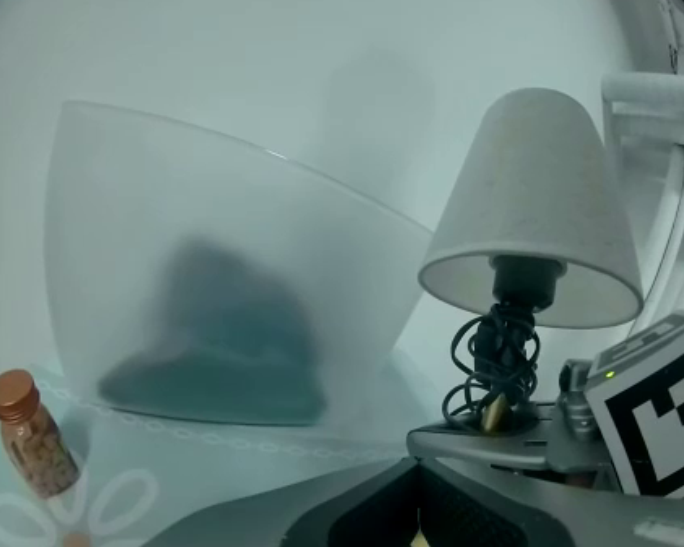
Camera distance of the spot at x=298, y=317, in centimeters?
20 cm
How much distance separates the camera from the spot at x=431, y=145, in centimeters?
46 cm
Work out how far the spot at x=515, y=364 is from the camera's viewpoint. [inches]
5 in
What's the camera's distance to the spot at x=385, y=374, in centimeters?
41 cm
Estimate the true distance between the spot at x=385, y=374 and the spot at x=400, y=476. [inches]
14 in
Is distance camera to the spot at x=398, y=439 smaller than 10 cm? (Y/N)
N
